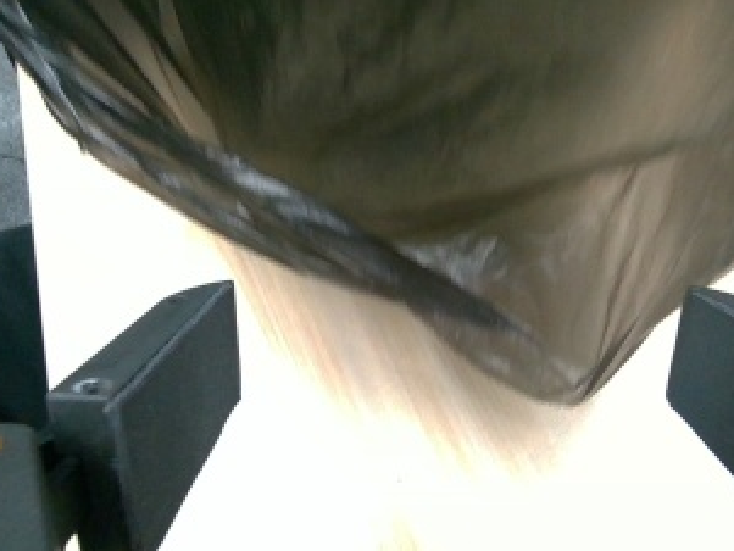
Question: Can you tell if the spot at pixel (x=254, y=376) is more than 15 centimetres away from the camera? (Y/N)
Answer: Y.

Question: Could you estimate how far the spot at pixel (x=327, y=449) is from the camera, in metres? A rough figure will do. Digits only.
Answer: 0.19

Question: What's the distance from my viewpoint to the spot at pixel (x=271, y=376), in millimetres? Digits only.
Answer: 209

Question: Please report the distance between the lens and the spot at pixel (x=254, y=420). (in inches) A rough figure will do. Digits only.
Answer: 8

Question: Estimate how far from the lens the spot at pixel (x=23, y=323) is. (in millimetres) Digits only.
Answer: 316

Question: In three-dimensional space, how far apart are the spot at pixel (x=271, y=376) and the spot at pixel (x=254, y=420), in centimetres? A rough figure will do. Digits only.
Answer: 2

